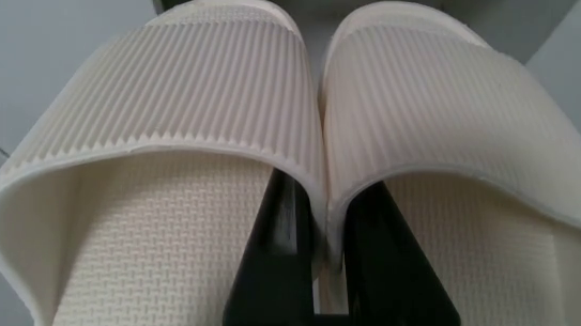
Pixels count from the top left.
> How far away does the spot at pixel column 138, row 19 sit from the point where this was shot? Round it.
0.24 m
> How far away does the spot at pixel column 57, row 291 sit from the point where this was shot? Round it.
0.12 m
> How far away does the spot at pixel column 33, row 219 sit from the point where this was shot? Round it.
0.11 m
